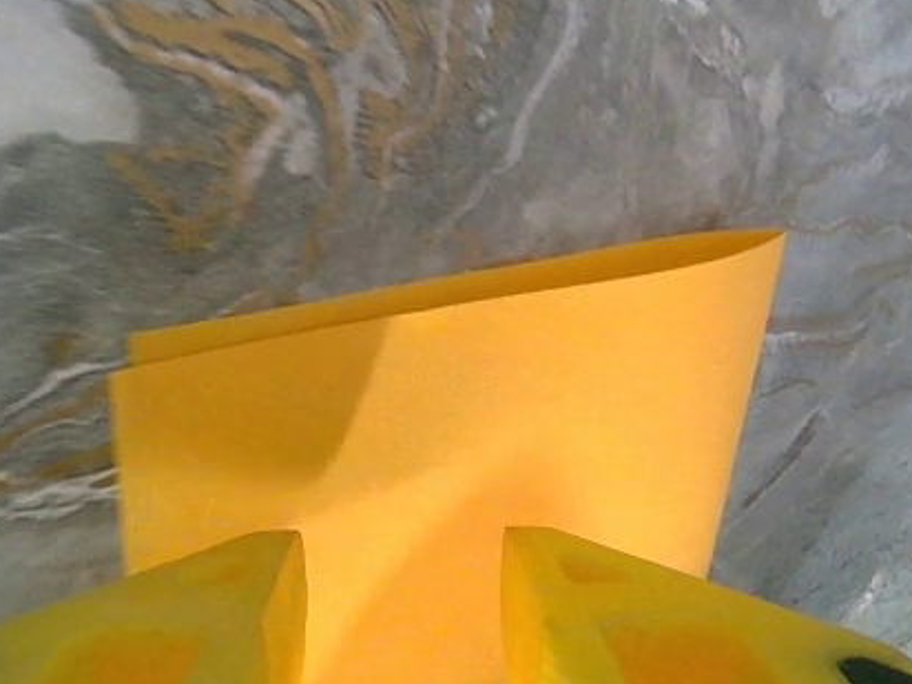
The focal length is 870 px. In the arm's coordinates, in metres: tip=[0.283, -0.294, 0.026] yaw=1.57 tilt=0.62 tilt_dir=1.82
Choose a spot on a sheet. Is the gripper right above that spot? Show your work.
Sheet: at (510, 361)
Spot straight below the gripper: (349, 530)
Gap right in the image ≈ 0.022 m
Gap up in the image ≈ 0.016 m
Image right, in the arm's axes = (cos(yaw), sin(yaw)) = (cos(1.57), sin(1.57)) = (0.001, 1.000)
Image up, in the arm's axes = (-sin(yaw), cos(yaw)) = (-1.000, 0.001)
Move = gap right · image right + gap up · image up = 0.022 · (0.001, 1.000) + 0.016 · (-1.000, 0.001) = (-0.016, 0.022) m
New position = tip + move = (0.283, -0.294) + (-0.016, 0.022) = (0.267, -0.272) m
Distance to move = √((-0.016)² + 0.022²) = 0.027 m
Lined up (within 0.02 m)? 0.027 ≥ 0.02, so no
